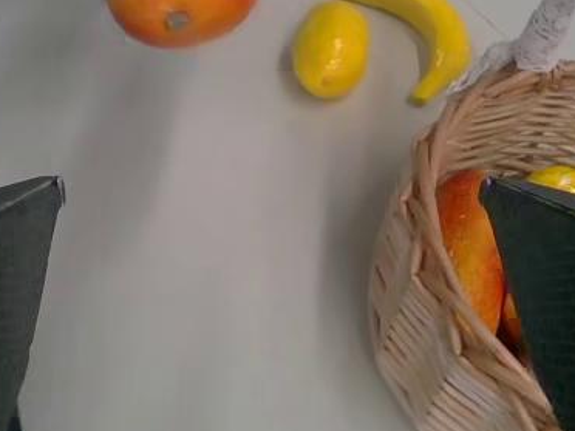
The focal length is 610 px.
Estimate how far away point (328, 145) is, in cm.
38.7
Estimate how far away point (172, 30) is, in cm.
24.4
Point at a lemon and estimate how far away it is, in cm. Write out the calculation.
Pixel: (333, 36)
Endpoints: (292, 50), (367, 50)
Size in pixels = 367 − 292 = 75 px
Actual size ≈ 4.9 cm
Distance = focal length × actual size ÷ size in pixels = 610 × 4.9 ÷ 75 = 39.9 cm
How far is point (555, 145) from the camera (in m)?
0.322
